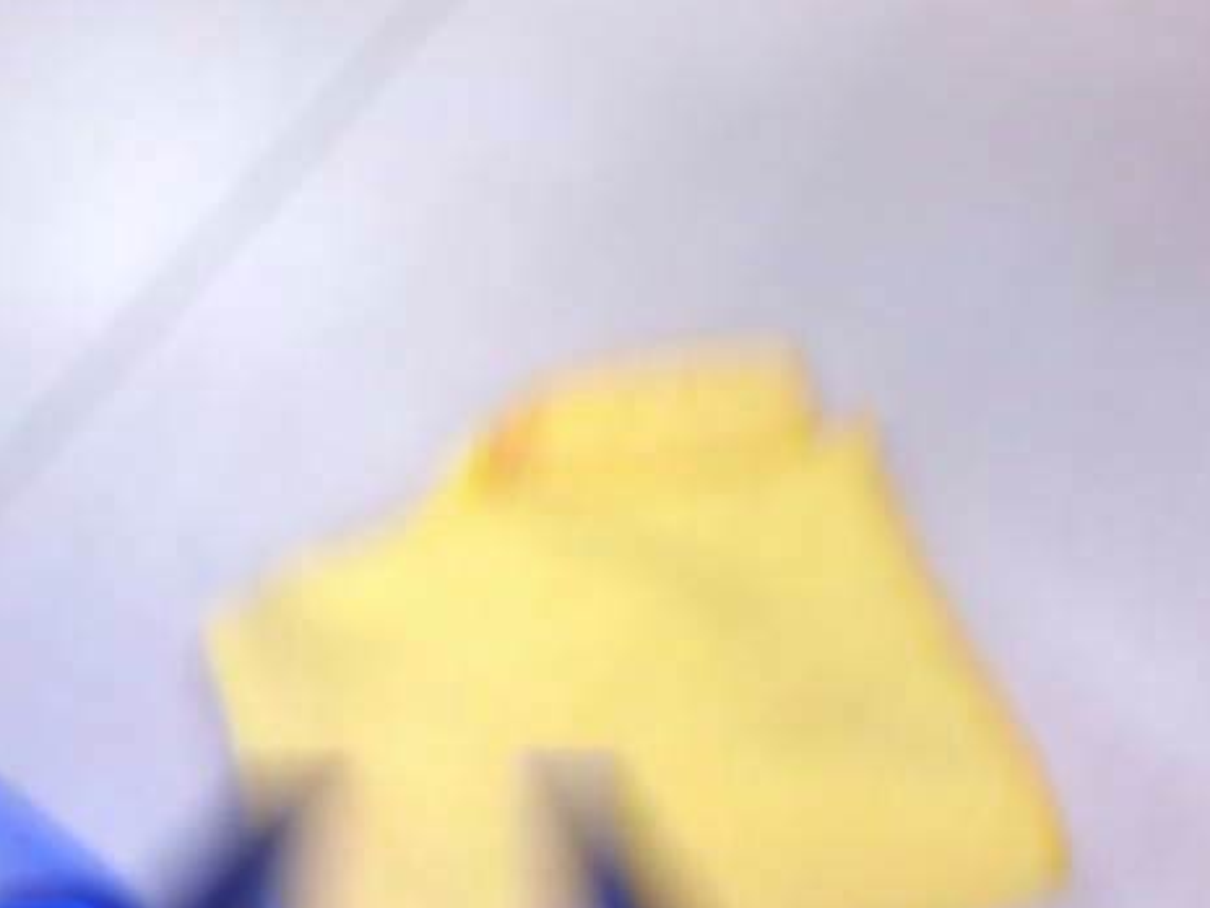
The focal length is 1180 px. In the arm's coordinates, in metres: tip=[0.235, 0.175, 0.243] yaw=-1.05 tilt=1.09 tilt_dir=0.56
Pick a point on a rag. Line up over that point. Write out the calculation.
Rag: pixel (662, 646)
Where the gripper would land: below the image
Error right in the image ≈ 0.024 m
Error up in the image ≈ 0.064 m
Image right, in the arm's axes = (cos(yaw), sin(yaw)) = (cos(-1.05), sin(-1.05)) = (0.498, -0.867)
Image up, in the arm's axes = (-sin(yaw), cos(yaw)) = (0.867, 0.498)
Move = error right * image right + error up * image up = 0.024 * (0.498, -0.867) + 0.064 * (0.867, 0.498) = (0.067, 0.011) m
Goal = tip + move = (0.235, 0.175) + (0.067, 0.011) = (0.302, 0.186) m
Length of the move = sqrt(0.067^2 + 0.011^2) = 0.068 m
Lined up already (within 0.02 m)? 0.068 >= 0.02, so no
